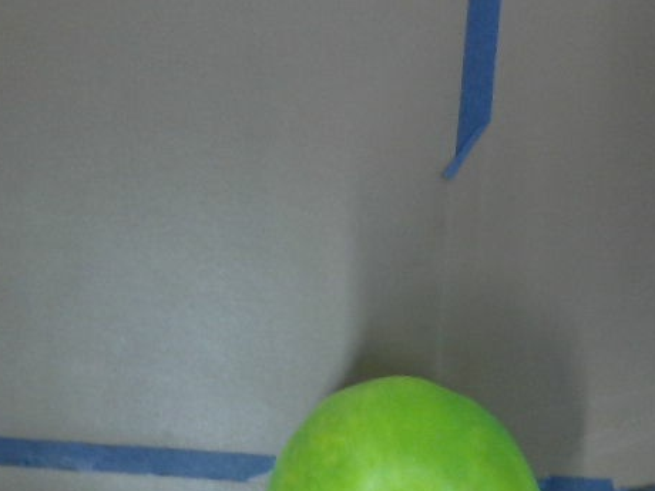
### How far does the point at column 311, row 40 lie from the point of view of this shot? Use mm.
209

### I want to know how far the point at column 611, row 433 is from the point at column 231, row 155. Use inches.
5.9

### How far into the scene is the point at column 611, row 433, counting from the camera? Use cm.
20.5

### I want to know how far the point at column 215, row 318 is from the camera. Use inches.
8.5

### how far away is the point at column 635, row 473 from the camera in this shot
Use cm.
20.5

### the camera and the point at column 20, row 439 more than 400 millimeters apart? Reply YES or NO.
NO

